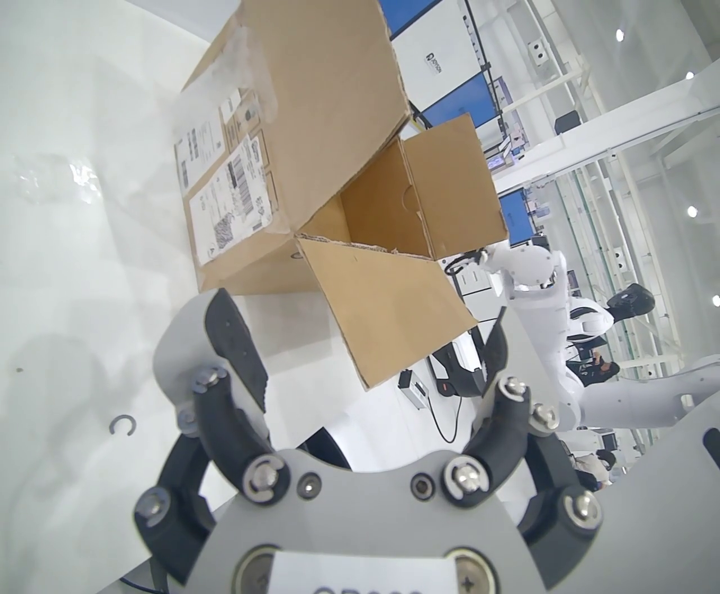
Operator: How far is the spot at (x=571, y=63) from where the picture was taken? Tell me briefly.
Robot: The range from the camera to the spot at (x=571, y=63) is 4.29 meters.
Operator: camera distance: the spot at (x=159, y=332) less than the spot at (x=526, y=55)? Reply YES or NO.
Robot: YES
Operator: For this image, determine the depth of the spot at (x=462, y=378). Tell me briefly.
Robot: The spot at (x=462, y=378) has a depth from the camera of 1.92 meters.
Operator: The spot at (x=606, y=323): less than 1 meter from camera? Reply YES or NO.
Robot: NO
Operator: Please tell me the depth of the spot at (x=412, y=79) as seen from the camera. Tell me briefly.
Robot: Relative to the camera, the spot at (x=412, y=79) sits at a depth of 3.17 meters.
